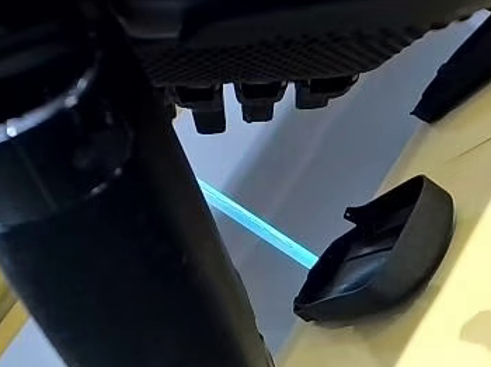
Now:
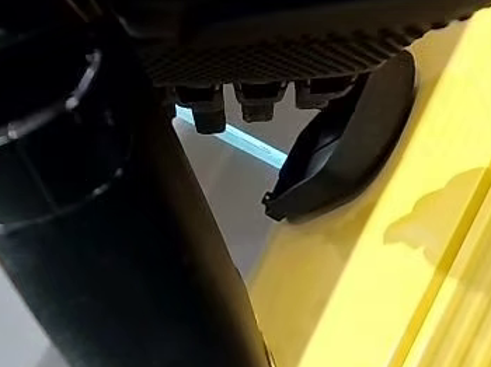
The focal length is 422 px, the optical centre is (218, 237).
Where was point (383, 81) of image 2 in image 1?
[425, 215]
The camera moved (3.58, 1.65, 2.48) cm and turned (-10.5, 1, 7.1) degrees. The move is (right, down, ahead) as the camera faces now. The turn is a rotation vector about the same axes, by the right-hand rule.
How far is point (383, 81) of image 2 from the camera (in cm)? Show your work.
Match in image 1: (425, 215)
Lens distortion: small
Without the rotation = (425, 215) rotated by (10.5, -1, -7.1) degrees = (413, 111)
Shift in x = 413 - 383 = 30 px
Pixels from centre = 413 - 218 = 195 px
Depth = (focal length · move right - pixels from centre · move ahead) / shift = (422 · 3.58 - 195 · 2.48) / 30 = (1510.76 - 483.6) / 30 = 1027.16 / 30 = 34.2 cm
